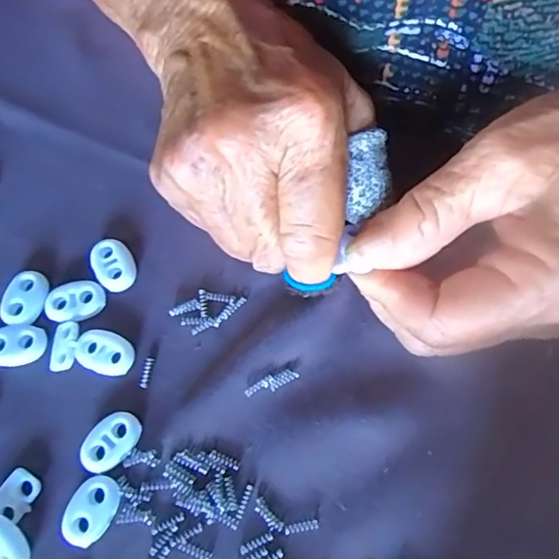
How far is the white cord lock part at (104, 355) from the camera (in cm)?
19.8
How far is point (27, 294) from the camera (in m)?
0.202
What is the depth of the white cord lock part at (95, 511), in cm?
18.0
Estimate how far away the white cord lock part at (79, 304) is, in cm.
20.3
